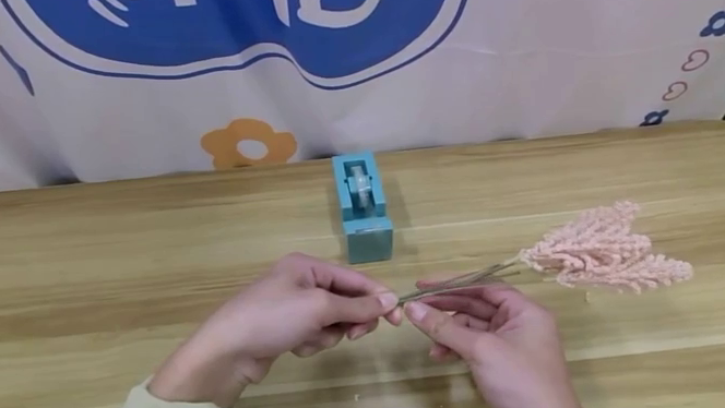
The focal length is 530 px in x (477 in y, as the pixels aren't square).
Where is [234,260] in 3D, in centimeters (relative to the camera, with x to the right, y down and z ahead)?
(-12.7, 6.3, 51.7)

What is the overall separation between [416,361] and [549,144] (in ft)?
1.11

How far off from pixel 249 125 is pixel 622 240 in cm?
37.9

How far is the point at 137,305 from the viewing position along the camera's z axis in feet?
1.58

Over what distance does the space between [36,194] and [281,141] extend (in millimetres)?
289

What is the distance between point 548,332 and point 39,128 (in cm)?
52.4

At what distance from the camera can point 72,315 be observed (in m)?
0.47

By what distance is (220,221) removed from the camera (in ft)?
1.82

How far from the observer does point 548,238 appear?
0.37m

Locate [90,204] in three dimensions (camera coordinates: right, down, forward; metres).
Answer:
(-0.301, 0.001, 0.572)

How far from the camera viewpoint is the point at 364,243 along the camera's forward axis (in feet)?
1.58

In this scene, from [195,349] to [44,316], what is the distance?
267 mm

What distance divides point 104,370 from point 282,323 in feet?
0.75

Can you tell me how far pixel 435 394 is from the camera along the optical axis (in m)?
0.43

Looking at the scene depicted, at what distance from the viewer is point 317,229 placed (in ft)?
1.80

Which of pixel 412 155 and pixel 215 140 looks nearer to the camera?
pixel 215 140

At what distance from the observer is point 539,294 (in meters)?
0.49

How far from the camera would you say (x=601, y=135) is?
636 millimetres

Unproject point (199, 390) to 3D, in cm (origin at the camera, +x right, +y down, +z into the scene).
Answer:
(-9.4, 12.0, 29.7)
